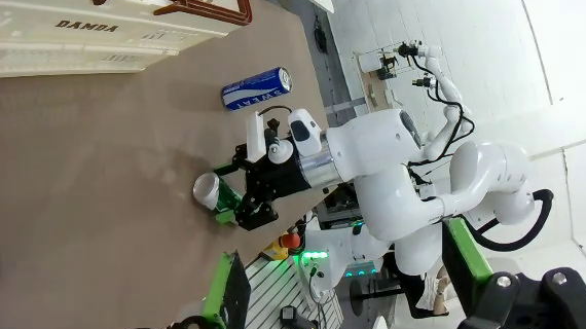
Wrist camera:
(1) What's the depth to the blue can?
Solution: 694 mm.
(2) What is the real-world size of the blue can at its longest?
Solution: 138 mm.
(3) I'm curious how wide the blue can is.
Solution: 50 mm.
